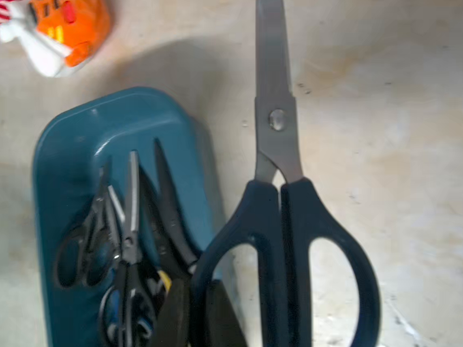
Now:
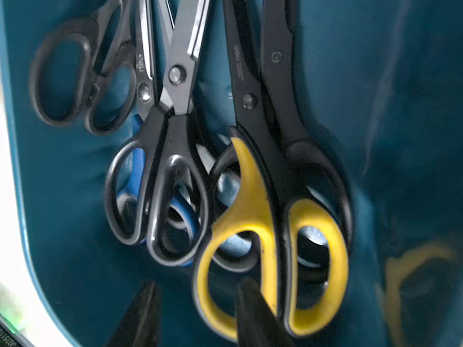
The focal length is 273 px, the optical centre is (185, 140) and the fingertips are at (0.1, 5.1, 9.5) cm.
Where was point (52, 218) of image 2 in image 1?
out of view
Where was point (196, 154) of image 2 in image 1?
[145, 285]
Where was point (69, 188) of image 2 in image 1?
[78, 328]
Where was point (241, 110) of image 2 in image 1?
[160, 255]
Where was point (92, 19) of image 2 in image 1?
[82, 226]
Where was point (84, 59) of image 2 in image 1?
[80, 248]
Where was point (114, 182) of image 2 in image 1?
[104, 318]
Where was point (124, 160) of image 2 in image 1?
[108, 301]
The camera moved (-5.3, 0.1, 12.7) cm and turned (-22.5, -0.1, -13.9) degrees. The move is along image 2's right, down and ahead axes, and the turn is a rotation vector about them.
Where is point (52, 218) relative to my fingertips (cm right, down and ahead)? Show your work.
Same point in image 1: out of view, so can't triangulate
Estimated depth ≈ 13.7 cm
Right of the camera ≈ -6.7 cm
Down from the camera ≈ 3.6 cm
From the fingertips = (right, down, depth) - fingertips = (-6.7, 3.6, 13.7) - (0.1, 5.1, 9.5) = (-6.8, -1.5, 4.2) cm
Would closing now pinch that exact spot? no
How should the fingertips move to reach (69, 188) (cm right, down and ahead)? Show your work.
Same point in image 1: (78, 328)
Lens distortion: small, but non-square pixels can throw off triangulation
Estimated depth ≈ 14.3 cm
Right of the camera ≈ -6.1 cm
Down from the camera ≈ 2.3 cm
From the fingertips = (right, down, depth) - fingertips = (-6.1, 2.3, 14.3) - (0.1, 5.1, 9.5) = (-6.2, -2.8, 4.8) cm
Would closing now pinch that exact spot? no
